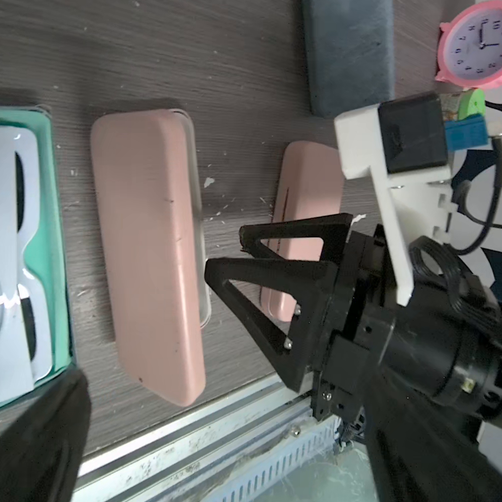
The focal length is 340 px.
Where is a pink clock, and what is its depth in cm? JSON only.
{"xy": [489, 53], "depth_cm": 46.0}
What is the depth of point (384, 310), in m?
0.14
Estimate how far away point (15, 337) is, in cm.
18.9
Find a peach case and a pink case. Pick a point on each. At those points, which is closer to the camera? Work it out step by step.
Peach case: pixel (143, 145), depth ≈ 18.2 cm
Pink case: pixel (310, 174), depth ≈ 31.6 cm
Depths: 18.2 < 31.6
Closer to the camera: peach case
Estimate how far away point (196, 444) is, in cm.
30.8
